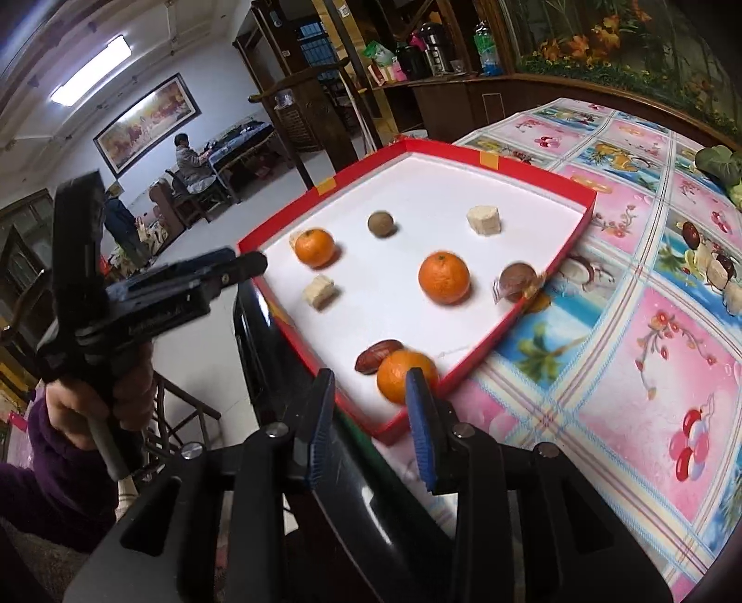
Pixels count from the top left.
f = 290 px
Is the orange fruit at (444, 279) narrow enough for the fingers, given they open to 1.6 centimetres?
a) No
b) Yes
a) No
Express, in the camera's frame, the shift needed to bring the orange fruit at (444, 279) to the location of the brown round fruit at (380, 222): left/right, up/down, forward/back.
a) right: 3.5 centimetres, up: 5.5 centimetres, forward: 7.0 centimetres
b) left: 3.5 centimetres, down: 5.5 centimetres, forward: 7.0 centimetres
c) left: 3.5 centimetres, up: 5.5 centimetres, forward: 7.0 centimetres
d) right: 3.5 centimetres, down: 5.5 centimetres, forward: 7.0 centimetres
c) left: 3.5 centimetres, up: 5.5 centimetres, forward: 7.0 centimetres
